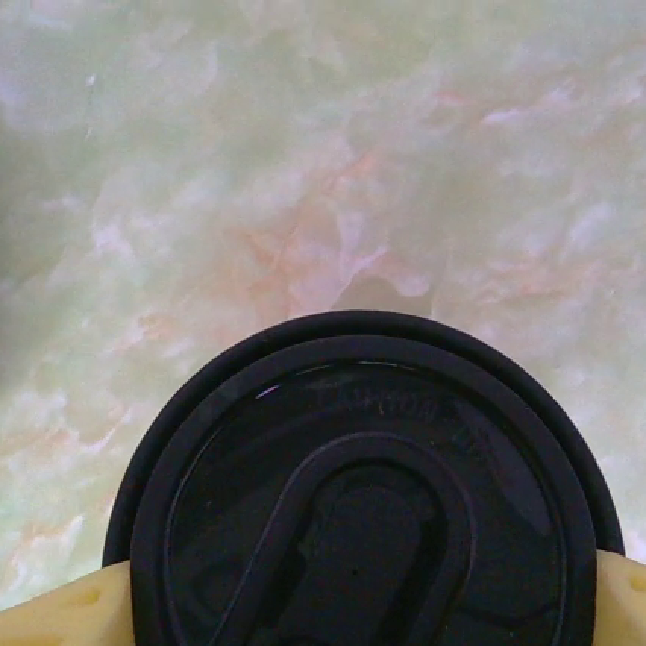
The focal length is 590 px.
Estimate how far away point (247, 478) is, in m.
0.091
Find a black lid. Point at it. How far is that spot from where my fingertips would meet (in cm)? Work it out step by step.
Where the fingertips would meet: at (364, 596), depth ≈ 9.3 cm
Black lid: at (360, 522), depth ≈ 8.5 cm
Ahead = object depth - fingertip depth = 8.5 - 9.3 = -0.8 cm
Right of the fingertips ≈ -0.1 cm
Down from the fingertips ≈ -1.4 cm
Total distance = √(ahead² + right² + down²) = √((-0.8)² + (-0.1)² + (-1.4)²) = 1.6 cm
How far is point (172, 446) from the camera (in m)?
0.091
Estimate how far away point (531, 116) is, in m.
0.231
